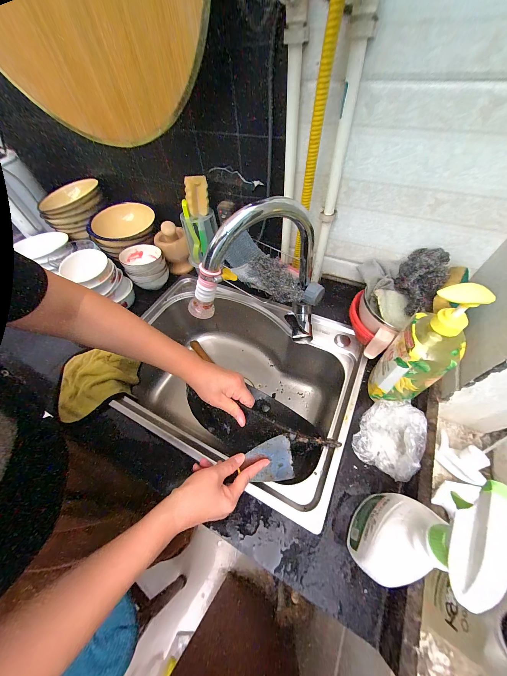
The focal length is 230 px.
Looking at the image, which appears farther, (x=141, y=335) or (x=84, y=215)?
(x=84, y=215)

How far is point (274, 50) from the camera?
313mm

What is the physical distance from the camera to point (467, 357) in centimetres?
37.3

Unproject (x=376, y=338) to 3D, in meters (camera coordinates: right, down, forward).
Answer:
(0.239, 0.002, 0.446)

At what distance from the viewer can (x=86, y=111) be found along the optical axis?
0.436m

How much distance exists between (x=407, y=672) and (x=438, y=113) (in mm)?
687

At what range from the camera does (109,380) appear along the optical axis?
53.7 cm

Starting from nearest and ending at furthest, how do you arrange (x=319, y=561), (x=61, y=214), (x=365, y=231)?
(x=319, y=561)
(x=365, y=231)
(x=61, y=214)

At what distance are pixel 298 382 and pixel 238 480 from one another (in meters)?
0.399

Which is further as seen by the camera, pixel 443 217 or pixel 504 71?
pixel 443 217

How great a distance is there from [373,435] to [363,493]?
0.317ft

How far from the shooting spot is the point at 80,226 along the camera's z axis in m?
0.702

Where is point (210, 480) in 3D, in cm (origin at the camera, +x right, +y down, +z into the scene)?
(-5.7, 19.0, 30.6)

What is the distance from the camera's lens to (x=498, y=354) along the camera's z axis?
0.312m

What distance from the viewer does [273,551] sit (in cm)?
35.4

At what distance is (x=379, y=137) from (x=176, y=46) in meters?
0.345

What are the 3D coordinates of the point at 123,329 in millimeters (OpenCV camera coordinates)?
(-189, -12, 333)

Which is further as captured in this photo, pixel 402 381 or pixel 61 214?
pixel 61 214

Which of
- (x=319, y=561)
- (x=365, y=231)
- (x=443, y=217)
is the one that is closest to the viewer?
(x=319, y=561)

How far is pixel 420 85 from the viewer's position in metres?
0.311

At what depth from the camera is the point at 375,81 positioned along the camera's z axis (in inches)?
13.21

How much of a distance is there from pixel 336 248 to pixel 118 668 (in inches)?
41.89

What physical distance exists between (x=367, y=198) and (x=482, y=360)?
34.4cm
